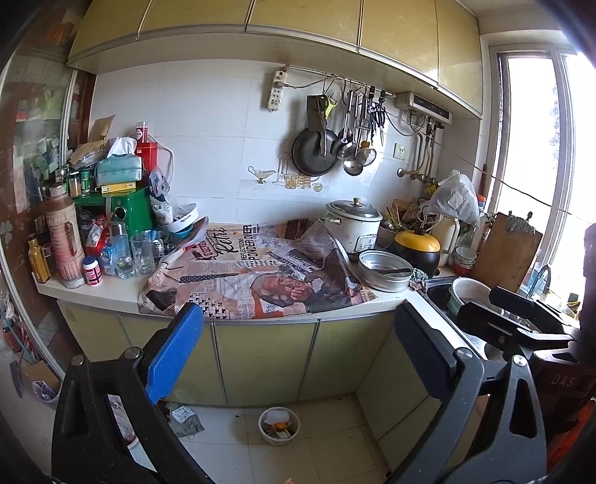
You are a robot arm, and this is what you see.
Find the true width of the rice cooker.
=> 22.7 cm wide.
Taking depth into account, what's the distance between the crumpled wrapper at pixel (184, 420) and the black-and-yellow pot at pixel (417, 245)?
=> ~136.6 cm
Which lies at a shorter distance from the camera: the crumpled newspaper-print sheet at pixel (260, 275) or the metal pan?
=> The crumpled newspaper-print sheet sits closer.
